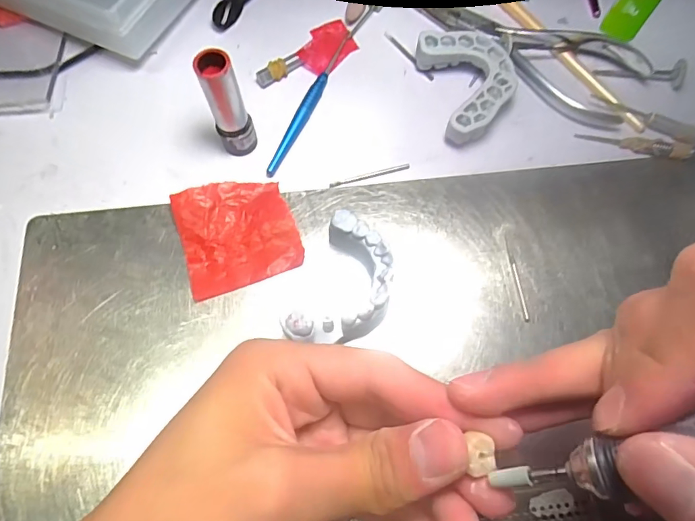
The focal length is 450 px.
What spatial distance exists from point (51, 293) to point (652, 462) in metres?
0.24

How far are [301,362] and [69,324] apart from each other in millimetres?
128

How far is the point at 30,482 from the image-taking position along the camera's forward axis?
0.629ft

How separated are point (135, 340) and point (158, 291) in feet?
0.08

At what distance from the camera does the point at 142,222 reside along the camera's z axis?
23.4cm

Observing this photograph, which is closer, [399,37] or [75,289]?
[75,289]

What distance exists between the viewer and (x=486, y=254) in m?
0.23

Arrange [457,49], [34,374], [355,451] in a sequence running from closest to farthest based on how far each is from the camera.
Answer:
[355,451]
[34,374]
[457,49]

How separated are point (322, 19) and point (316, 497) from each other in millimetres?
265

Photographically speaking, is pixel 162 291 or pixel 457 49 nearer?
pixel 162 291

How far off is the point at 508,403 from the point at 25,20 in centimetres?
33.4

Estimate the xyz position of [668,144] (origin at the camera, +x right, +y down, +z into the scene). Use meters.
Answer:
(0.174, -0.063, 0.246)

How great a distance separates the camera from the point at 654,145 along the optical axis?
245 millimetres

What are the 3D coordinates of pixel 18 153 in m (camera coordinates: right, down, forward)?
(-0.179, -0.058, 0.247)

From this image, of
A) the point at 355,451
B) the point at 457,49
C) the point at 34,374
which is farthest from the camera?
the point at 457,49

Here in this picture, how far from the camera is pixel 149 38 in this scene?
0.26 metres

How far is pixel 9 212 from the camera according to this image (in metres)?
0.23

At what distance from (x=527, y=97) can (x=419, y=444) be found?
8.24 inches

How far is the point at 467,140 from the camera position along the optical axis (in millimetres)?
248

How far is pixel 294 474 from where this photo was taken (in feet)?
0.42

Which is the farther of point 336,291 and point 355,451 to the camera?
point 336,291

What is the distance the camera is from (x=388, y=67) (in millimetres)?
269

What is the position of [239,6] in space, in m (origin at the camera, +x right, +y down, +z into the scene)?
(-0.067, -0.157, 0.280)
